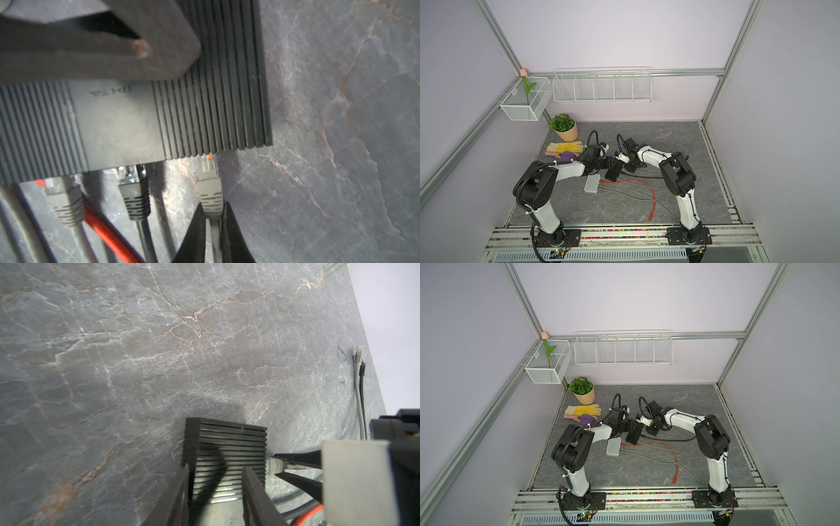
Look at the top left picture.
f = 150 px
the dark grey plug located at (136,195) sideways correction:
4.3 centimetres left
